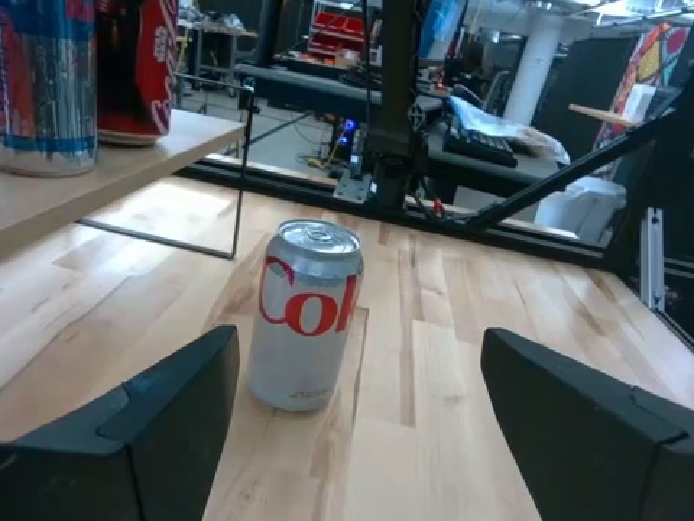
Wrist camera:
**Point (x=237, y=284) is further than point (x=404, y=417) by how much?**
5.0 inches

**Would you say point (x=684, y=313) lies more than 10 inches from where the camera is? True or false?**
True

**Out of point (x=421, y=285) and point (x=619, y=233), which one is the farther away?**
Point (x=619, y=233)

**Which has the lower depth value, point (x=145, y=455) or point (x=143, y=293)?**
Point (x=145, y=455)

